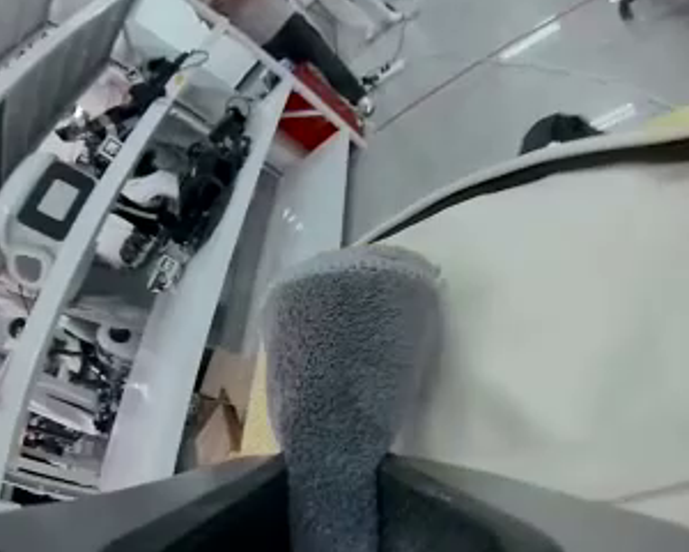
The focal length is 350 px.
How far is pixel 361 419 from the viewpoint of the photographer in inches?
3.77

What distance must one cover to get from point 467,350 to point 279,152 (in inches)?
86.10

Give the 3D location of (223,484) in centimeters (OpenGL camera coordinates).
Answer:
(-3.1, -5.3, -7.8)

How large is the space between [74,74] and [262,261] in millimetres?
1287

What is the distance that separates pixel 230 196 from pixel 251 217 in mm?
1068

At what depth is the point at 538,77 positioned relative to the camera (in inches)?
48.92

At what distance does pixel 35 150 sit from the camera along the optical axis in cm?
116.3

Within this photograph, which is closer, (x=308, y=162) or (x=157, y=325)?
(x=157, y=325)

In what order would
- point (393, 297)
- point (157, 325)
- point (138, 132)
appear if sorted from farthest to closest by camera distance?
point (157, 325) > point (138, 132) > point (393, 297)

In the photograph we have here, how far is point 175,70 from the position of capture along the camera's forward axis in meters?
1.166

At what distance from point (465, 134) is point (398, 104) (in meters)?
0.673

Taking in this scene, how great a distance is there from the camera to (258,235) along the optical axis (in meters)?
2.048

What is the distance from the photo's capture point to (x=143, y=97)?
3.500 ft

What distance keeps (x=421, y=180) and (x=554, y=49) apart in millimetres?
846

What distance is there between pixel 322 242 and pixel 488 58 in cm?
125.6

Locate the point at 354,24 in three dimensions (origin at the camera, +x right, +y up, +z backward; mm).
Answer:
(99, 2226, -2695)

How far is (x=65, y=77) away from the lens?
106.4 cm

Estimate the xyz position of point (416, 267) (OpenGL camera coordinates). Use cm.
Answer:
(2.3, 0.3, -10.7)

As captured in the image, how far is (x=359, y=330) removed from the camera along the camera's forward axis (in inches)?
3.98

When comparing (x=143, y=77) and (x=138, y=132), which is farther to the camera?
(x=143, y=77)

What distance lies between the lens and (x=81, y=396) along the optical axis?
2628mm

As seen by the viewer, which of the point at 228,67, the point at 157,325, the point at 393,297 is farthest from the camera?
the point at 228,67
